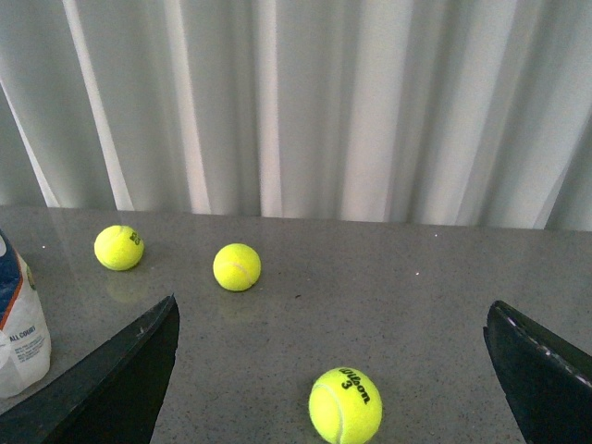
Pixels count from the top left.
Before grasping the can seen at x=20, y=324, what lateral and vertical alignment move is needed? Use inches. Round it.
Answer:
11 left, then 8 down
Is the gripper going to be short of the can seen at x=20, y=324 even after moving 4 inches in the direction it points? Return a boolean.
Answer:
true
